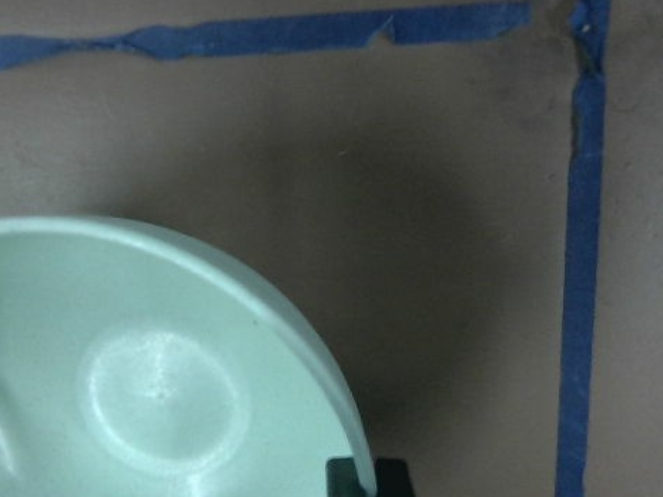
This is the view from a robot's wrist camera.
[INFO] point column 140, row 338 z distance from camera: 7.6 inches
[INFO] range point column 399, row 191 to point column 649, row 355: 3.9 inches
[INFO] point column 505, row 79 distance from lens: 7.7 inches
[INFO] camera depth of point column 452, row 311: 8.3 inches
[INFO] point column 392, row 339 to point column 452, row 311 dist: 0.8 inches
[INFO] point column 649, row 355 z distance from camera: 8.4 inches
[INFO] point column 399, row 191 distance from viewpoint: 8.0 inches
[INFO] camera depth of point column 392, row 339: 8.4 inches
